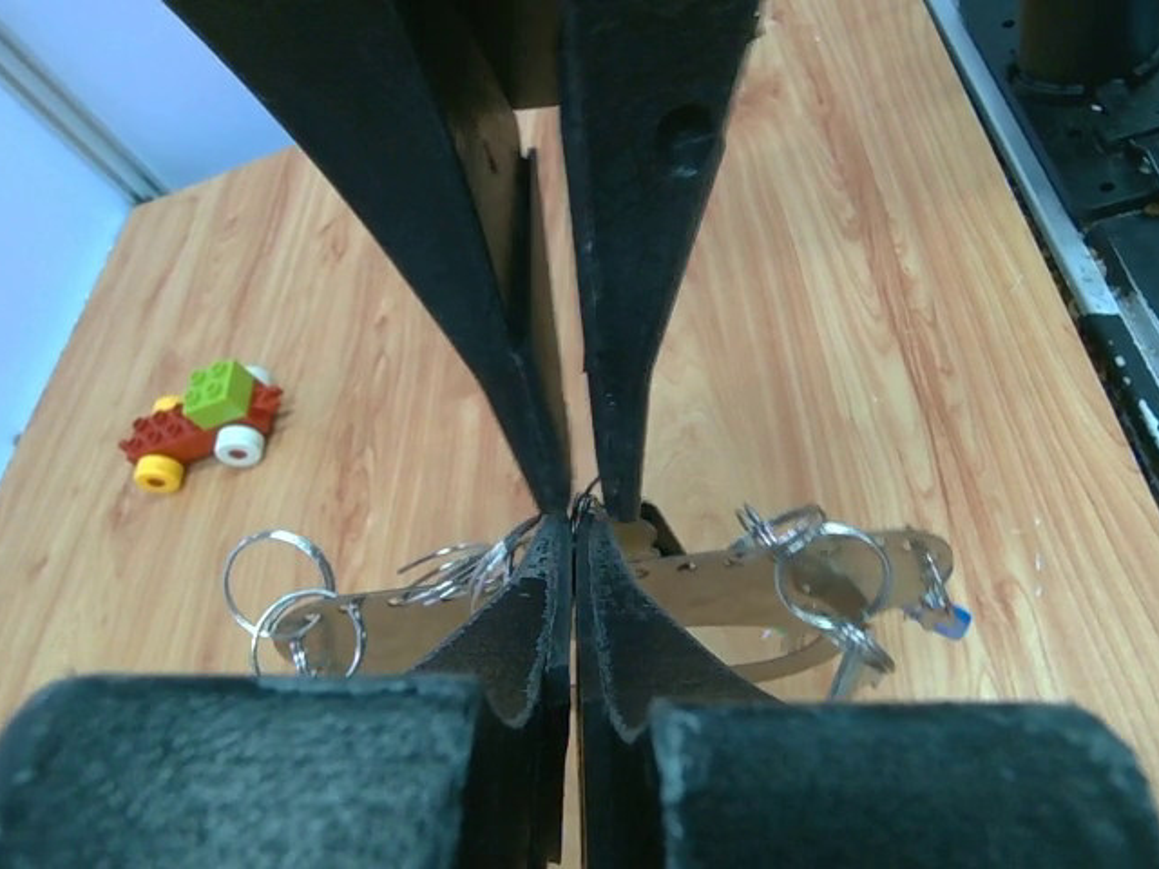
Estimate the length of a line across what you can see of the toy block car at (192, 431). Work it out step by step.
Physical size ≈ 11.1 cm
Opposite edges: (127, 459), (282, 394)
Size in pixels = √((282 − 127)² + (459 − 394)²) = 168 px
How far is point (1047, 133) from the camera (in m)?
0.383
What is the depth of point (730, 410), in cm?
37.5
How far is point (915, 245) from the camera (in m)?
0.385
